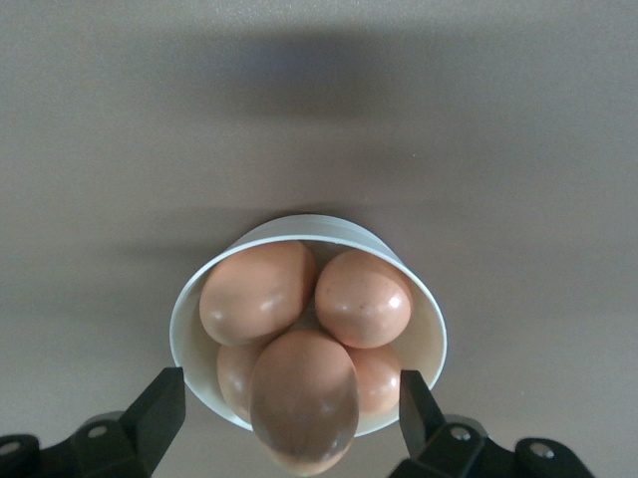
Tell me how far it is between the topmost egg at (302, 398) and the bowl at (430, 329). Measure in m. 0.064 m
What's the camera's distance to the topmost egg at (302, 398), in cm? 13.9 cm
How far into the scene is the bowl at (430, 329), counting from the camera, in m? 0.168 m
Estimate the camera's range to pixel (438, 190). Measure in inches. 7.1 in
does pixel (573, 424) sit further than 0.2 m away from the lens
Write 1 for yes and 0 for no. 1
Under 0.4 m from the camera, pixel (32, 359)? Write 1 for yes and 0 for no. 1
